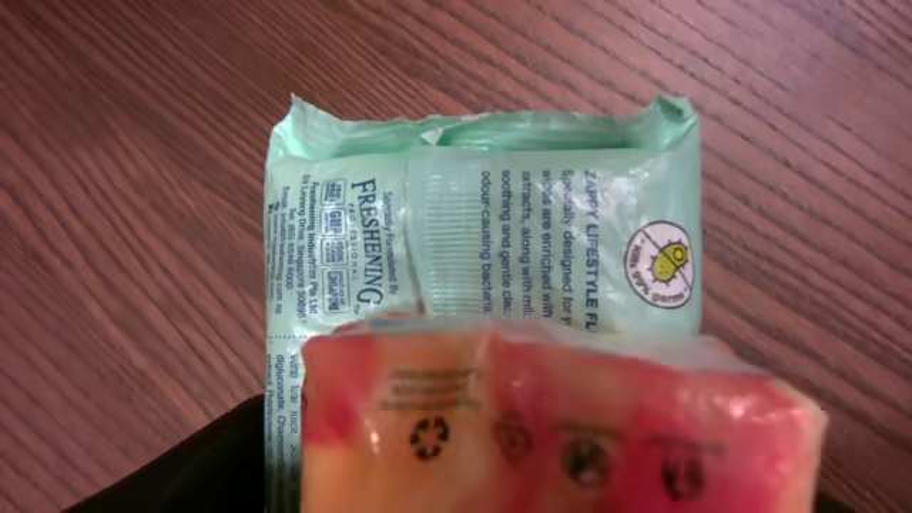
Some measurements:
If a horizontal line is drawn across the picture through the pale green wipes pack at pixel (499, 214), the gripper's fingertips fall below it.
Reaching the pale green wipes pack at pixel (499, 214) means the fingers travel 0.7 cm right, 4.7 cm up and 0.5 cm back.
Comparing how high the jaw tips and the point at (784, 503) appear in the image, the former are higher.
